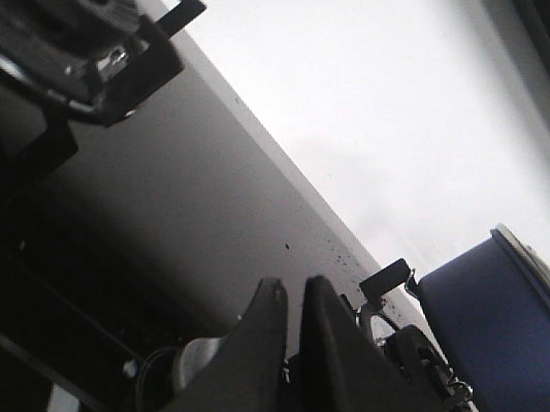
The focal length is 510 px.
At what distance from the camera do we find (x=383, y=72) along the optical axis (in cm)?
58.1

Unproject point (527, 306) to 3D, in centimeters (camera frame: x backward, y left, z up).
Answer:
(-36.2, -18.0, -7.1)

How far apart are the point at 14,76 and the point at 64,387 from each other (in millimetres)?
141

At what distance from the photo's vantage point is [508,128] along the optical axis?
0.616m

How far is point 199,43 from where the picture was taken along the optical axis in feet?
1.845

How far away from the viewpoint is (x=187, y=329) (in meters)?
0.240

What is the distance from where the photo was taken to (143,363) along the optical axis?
20.4 cm

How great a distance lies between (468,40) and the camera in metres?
0.563

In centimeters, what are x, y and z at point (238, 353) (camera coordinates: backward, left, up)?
(-7.9, 0.5, -2.2)

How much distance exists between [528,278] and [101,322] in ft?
0.983

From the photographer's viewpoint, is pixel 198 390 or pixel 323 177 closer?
pixel 198 390

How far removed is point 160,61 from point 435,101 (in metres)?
0.438

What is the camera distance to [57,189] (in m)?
0.217

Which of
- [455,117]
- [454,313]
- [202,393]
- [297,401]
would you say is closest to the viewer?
[202,393]

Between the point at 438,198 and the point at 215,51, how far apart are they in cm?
34.2

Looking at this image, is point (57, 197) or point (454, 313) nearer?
point (57, 197)

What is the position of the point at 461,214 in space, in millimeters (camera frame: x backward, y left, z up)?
(-677, -251, -11)

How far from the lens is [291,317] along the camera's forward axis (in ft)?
1.144

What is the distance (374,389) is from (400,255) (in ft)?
2.181

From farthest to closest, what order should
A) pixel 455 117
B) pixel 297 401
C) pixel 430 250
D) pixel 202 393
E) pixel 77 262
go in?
pixel 430 250, pixel 455 117, pixel 77 262, pixel 297 401, pixel 202 393

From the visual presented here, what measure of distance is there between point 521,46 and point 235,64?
329 mm

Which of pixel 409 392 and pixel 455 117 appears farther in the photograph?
pixel 455 117

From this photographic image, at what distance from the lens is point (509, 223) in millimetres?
684
